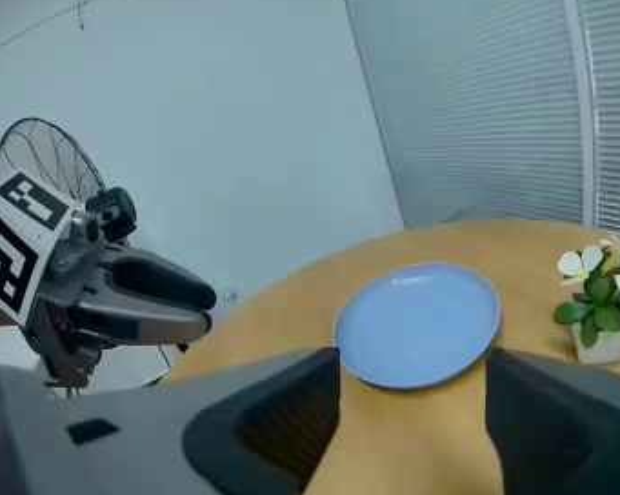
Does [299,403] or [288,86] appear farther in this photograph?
[288,86]

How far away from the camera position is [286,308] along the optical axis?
584 millimetres

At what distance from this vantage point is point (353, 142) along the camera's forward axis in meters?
1.404

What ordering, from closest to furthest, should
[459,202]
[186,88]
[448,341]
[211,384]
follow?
[211,384]
[448,341]
[459,202]
[186,88]

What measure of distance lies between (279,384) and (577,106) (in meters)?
0.859

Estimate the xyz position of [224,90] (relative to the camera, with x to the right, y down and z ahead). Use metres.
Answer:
(-0.457, -0.741, 1.272)

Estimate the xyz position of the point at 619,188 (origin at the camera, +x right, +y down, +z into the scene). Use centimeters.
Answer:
(77.9, -14.0, 40.0)

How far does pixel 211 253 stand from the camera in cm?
150.6

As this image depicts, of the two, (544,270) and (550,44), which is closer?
(544,270)

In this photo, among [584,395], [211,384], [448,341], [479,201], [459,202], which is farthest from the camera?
[459,202]

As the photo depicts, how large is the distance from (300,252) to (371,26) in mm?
1217

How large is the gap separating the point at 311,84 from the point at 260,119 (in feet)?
1.019

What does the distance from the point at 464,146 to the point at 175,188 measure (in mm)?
1352

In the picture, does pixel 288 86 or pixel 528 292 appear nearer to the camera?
pixel 528 292

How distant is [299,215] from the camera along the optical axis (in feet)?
4.909

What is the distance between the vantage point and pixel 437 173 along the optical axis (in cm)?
110.2

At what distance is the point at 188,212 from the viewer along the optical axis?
142.9 cm

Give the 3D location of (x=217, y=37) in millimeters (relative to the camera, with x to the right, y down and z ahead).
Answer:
(-529, -994, 1191)

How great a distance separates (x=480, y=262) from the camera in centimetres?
44.0

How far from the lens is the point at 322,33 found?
121.2cm

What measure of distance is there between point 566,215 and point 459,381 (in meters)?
0.724

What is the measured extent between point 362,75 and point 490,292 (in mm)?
1378

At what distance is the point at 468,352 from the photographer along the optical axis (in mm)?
284
